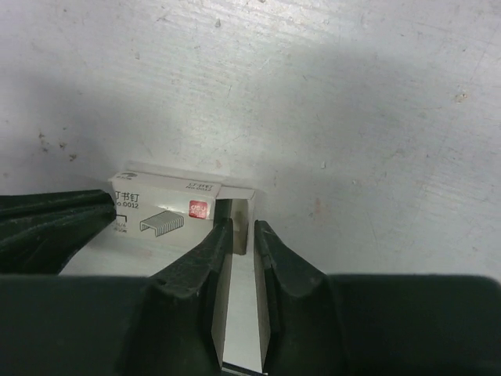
Is the gripper currently to the right of the small white staple box located at <171, 211>, so that it must move left? (yes/no)
=> yes
Report the depth value at the small white staple box located at <171, 211>.
=> 14.5 centimetres
